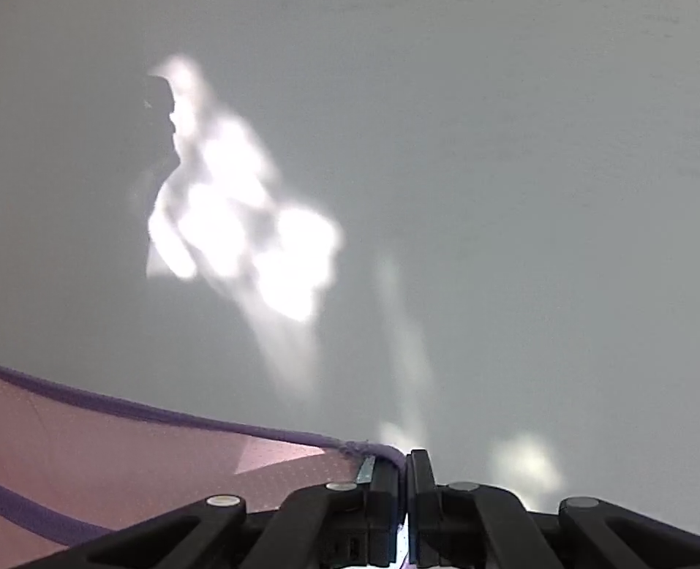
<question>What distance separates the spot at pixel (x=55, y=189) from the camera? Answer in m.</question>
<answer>0.837 m.</answer>
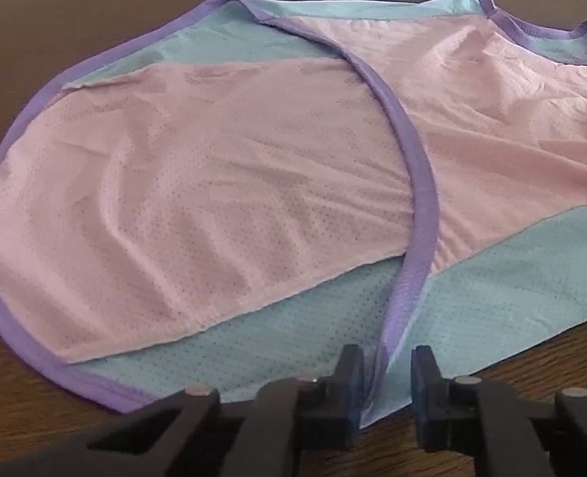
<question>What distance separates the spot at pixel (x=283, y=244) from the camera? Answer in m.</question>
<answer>0.203 m.</answer>
